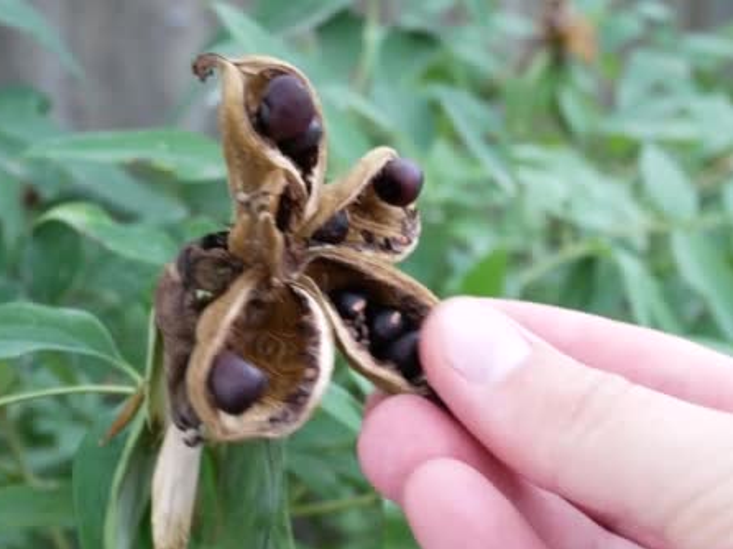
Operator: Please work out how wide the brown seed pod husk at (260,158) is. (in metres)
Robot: It's about 0.018 metres across.
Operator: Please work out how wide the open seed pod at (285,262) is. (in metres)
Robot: It's about 0.045 metres across.
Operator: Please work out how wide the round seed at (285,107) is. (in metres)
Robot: It's about 0.009 metres across.
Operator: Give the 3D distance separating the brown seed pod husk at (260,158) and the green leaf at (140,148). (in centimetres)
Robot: Approximately 8.8 centimetres.
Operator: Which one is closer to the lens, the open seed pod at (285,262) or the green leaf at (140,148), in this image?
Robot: The open seed pod is closer to the camera.
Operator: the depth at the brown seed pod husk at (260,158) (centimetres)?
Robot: 28.3 centimetres or so.
